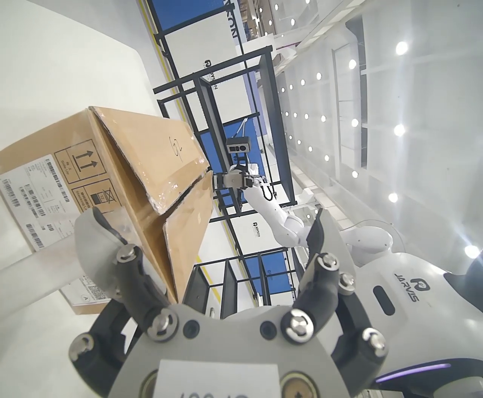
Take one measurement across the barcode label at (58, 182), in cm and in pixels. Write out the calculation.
True size ≈ 4.6 cm
Endpoints: (47, 160), (68, 202)
Size in pixels = √((68 - 47)² + (202 - 160)²) = 47 px
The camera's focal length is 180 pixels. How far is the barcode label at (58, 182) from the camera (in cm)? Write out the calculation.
Distance from the camera = focal length · true size / size in pixels = 180 · 4.6 / 47 = 17.6 cm
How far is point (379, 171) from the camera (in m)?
4.43
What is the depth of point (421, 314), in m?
0.31
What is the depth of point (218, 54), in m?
2.47
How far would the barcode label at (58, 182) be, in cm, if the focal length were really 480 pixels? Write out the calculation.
Distance from the camera = focal length · true size / size in pixels = 480 · 4.6 / 47 = 47.0 cm
